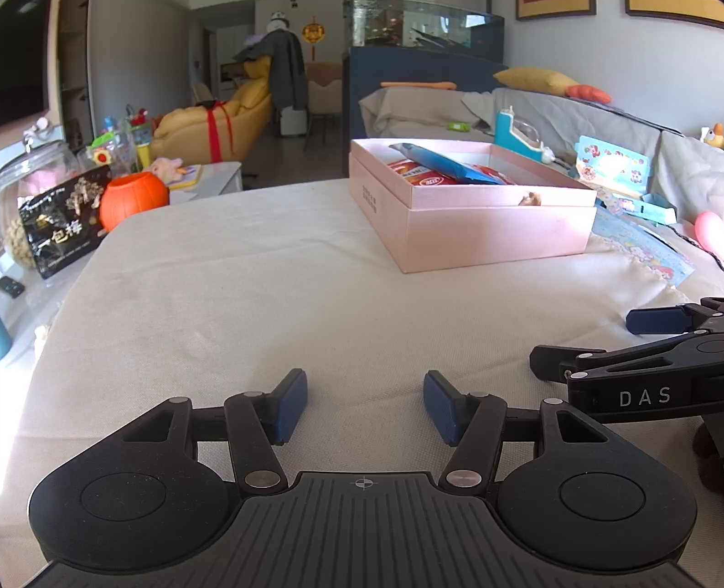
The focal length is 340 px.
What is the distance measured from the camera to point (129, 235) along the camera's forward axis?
327 millimetres

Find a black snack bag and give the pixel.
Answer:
[65,220]

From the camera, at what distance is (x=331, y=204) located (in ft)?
1.208

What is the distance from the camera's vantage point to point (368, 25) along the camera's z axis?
5.009 feet

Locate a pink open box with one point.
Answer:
[489,229]

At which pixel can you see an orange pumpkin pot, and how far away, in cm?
(134, 198), 50.8 cm

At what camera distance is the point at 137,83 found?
2576mm

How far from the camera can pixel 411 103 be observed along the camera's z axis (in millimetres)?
1547

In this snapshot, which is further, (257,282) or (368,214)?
(368,214)

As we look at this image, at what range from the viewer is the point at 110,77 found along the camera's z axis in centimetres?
199.5

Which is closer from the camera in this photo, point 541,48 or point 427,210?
point 427,210

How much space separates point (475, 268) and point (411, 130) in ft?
4.506

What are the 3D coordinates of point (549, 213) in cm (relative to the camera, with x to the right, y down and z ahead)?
(15.5, -6.7, 24.6)

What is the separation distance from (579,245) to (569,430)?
0.850 feet

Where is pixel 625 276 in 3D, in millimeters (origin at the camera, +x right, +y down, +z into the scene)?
(246, -17, 248)

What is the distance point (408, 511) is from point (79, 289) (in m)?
0.332

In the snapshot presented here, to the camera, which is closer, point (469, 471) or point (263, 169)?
point (469, 471)

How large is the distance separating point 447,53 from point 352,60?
1.822ft

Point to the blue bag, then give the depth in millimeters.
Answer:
[448,163], 271 millimeters

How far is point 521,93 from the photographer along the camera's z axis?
1.322 metres

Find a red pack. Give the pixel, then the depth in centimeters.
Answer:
(421, 175), 29.7 centimeters

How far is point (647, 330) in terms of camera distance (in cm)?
17.8
